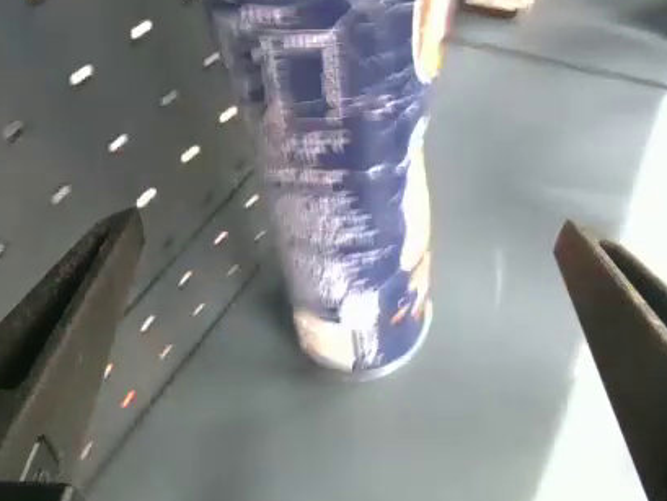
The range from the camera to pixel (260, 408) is 9.1 inches.
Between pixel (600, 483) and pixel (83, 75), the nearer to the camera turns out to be pixel (83, 75).
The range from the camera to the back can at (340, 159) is 6.3 inches.
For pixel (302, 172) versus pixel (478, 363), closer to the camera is pixel (302, 172).
